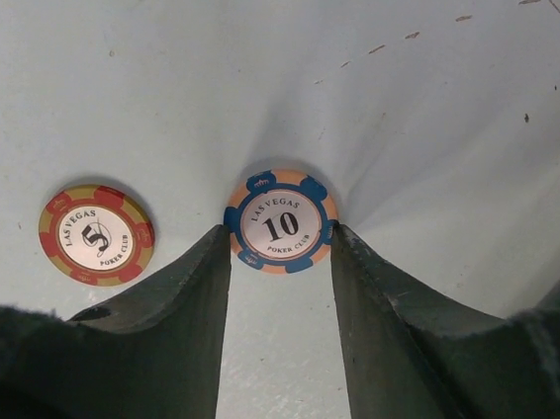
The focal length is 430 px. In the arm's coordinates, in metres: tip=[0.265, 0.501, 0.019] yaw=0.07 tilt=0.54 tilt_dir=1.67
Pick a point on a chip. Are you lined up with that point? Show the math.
Chip: at (282, 207)
Where the gripper would land: (280, 232)
Gap right in the image ≈ 0.001 m
Gap up in the image ≈ 0.010 m
Image right, in the arm's axes = (cos(yaw), sin(yaw)) = (cos(0.07), sin(0.07)) = (0.998, 0.070)
Image up, in the arm's axes = (-sin(yaw), cos(yaw)) = (-0.070, 0.998)
Move = gap right · image right + gap up · image up = 0.001 · (0.998, 0.070) + 0.010 · (-0.070, 0.998) = (0.000, 0.010) m
New position = tip + move = (0.265, 0.501) + (0.000, 0.010) = (0.265, 0.511) m
Length of the move = √(0.000² + 0.010²) = 0.010 m
Lined up (within 0.02 m)? 0.010 < 0.02, so yes
